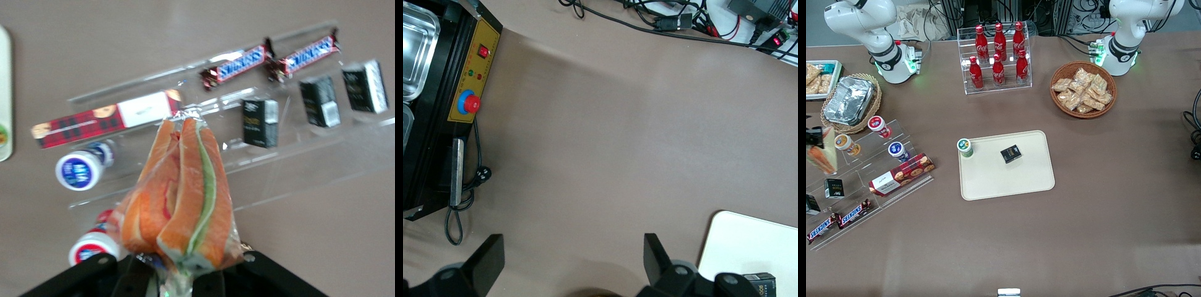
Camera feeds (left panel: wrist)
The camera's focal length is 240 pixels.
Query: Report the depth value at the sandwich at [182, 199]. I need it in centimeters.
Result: 10.9
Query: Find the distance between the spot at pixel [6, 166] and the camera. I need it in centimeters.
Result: 49.6
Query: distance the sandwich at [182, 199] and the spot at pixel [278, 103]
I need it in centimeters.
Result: 42.3
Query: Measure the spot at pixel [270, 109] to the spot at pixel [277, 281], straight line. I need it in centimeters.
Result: 29.0
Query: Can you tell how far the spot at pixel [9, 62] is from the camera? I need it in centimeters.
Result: 44.4
